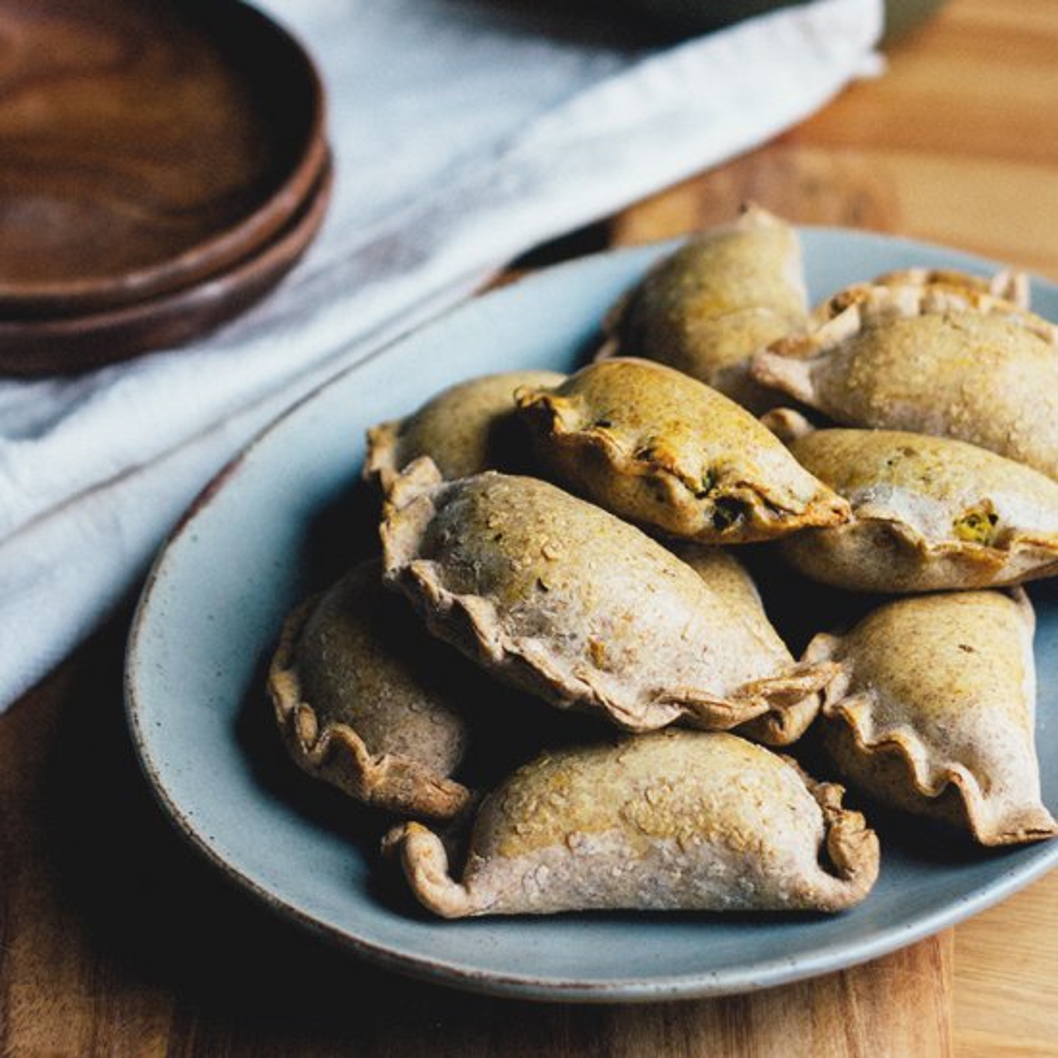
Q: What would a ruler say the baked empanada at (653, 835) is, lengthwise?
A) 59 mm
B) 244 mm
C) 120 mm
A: C)
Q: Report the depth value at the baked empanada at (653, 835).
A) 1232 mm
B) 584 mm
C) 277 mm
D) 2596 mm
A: B)
